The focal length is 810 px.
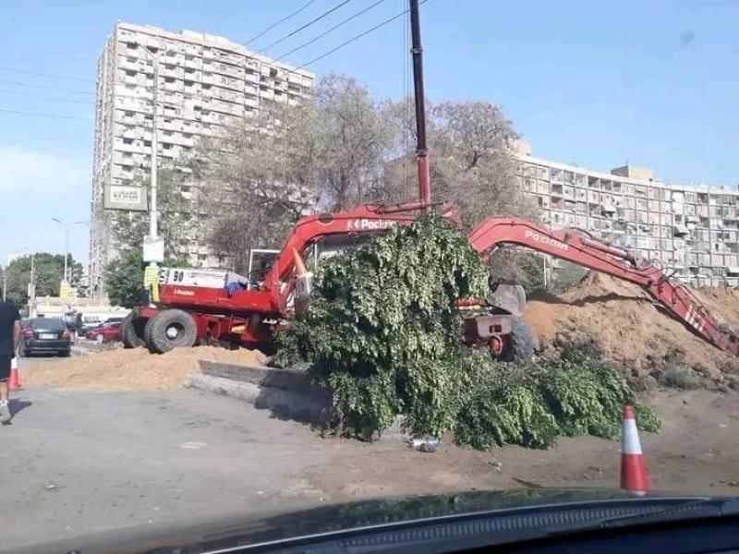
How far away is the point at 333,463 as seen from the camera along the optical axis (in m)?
9.27

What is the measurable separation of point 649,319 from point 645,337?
1003mm

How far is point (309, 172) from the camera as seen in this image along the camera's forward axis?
1337 inches

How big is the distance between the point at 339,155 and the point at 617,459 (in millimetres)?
25093

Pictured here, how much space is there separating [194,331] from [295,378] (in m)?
7.76

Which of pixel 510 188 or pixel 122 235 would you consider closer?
pixel 510 188

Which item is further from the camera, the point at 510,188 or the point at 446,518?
the point at 510,188

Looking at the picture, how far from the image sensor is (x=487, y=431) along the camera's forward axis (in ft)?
33.4

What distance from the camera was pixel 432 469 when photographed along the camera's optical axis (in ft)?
29.8

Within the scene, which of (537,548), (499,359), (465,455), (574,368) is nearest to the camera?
(537,548)

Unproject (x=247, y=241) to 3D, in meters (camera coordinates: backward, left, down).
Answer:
(-35.25, 5.31, -1.54)

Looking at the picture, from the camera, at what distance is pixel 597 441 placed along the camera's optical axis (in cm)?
1059

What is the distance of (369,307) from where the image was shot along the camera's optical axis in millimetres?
10273

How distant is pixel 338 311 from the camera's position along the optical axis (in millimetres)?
10656

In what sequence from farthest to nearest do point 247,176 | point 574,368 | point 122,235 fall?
point 122,235 → point 247,176 → point 574,368

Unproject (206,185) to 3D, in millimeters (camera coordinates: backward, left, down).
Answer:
(-36500, 7324, -4129)

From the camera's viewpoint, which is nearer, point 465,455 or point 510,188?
point 465,455

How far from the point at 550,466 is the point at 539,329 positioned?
1077 centimetres

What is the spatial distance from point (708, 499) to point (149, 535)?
201 centimetres

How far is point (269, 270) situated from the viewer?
780 inches

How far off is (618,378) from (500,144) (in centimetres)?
2496

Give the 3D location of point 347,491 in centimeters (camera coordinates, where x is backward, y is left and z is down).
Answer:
(-799, 21, 211)

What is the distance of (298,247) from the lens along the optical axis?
1841 centimetres
